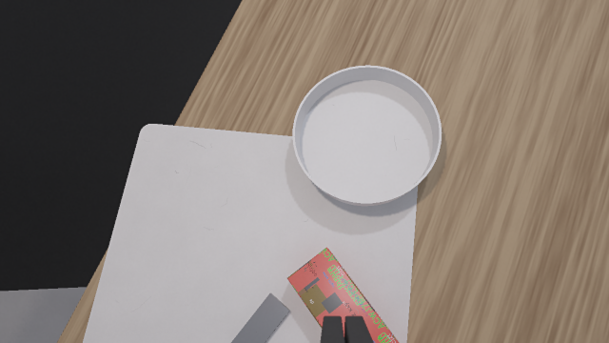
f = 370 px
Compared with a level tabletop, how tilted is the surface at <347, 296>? 0 degrees
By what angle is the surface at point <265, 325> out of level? 0 degrees
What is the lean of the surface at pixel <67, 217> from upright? 0 degrees
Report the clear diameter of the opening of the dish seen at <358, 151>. 113mm
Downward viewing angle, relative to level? 73 degrees
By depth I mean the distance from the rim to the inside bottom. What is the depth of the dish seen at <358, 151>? 18mm
